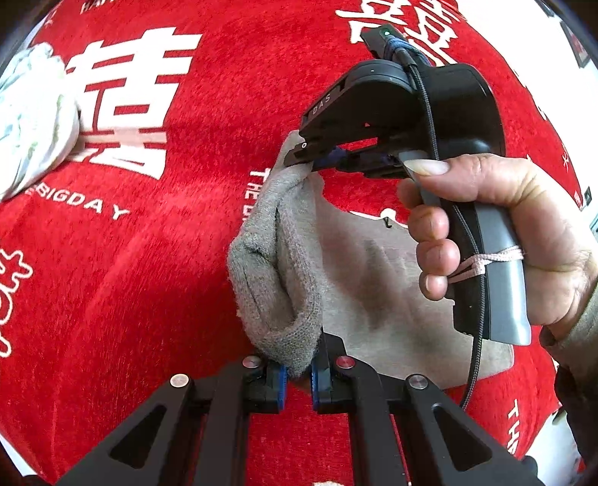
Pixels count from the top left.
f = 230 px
**Question:** Where in the image do you see the red blanket, and how far from the camera (in mm)? If something is missing from the image, reply "can't see it".
**Answer:** (127, 281), 184 millimetres

**Question:** Depth estimate for point (338, 80), please.
**Answer:** 110 millimetres

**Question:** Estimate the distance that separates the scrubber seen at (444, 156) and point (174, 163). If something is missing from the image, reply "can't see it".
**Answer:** can't see it

